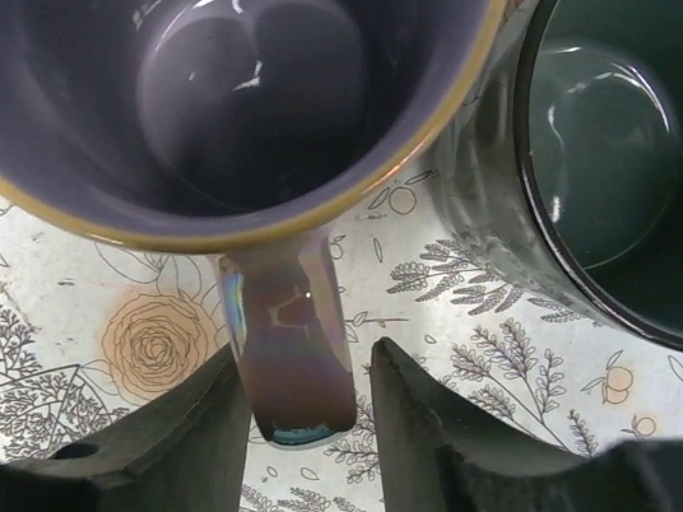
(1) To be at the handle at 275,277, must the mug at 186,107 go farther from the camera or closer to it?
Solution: Closer.
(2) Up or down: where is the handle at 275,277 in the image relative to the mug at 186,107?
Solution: Down.
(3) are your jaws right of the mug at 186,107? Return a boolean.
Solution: True
